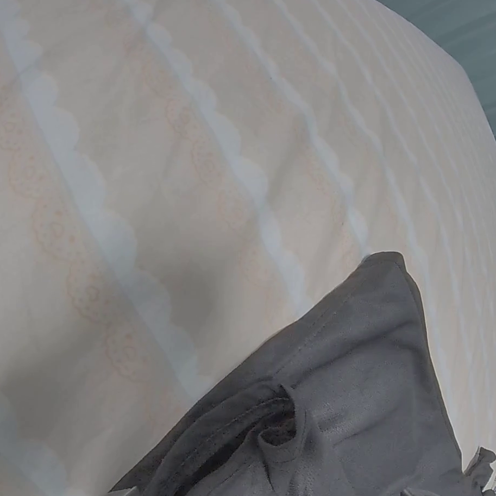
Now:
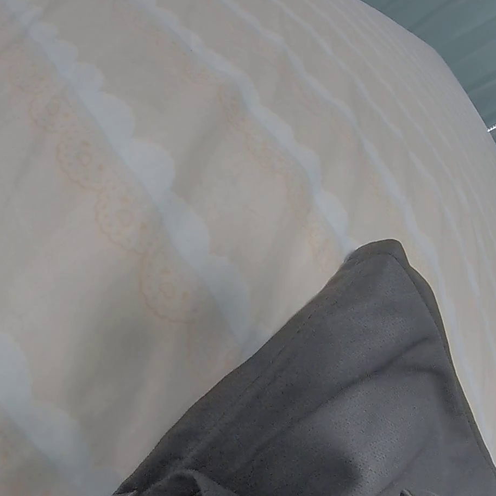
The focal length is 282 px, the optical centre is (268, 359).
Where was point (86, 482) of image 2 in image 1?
[196, 382]
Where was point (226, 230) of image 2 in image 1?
[293, 232]
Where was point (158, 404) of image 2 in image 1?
[246, 338]
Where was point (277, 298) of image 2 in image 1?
[318, 282]
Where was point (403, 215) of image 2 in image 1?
[406, 231]
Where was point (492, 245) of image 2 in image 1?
[479, 261]
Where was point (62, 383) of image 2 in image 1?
[191, 315]
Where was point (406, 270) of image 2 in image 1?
[404, 275]
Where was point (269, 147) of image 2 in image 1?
[322, 172]
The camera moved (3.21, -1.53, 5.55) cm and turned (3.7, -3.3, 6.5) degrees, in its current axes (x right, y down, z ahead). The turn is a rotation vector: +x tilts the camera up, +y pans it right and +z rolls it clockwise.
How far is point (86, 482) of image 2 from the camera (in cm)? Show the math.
In image 1: (196, 382)
Lens distortion: too large to triangulate
Depth: about 7.3 cm
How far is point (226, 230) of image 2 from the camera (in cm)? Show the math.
In image 1: (293, 232)
Lens distortion: too large to triangulate
Depth: about 10.4 cm
